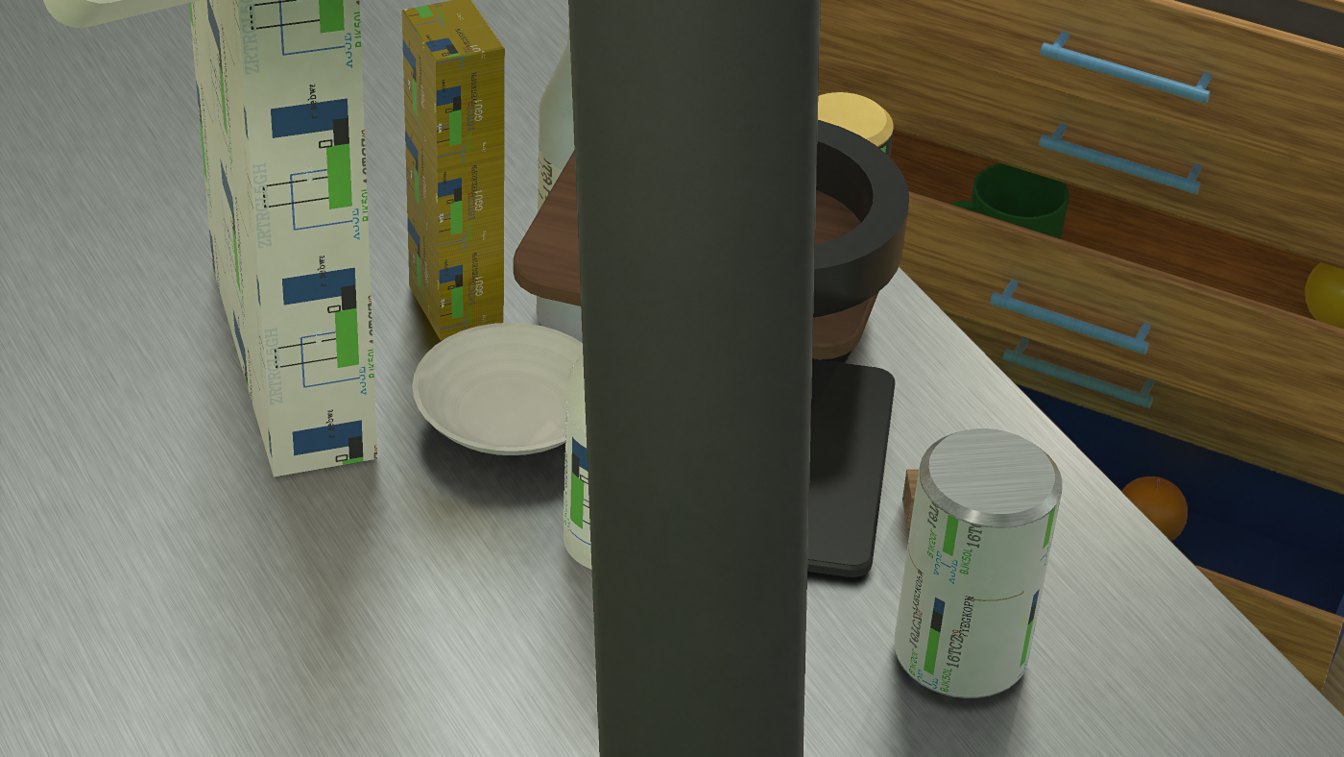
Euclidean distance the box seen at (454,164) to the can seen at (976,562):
0.37 m
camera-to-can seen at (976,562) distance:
1.17 m
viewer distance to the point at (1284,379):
2.27 m
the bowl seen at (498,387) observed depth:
1.39 m
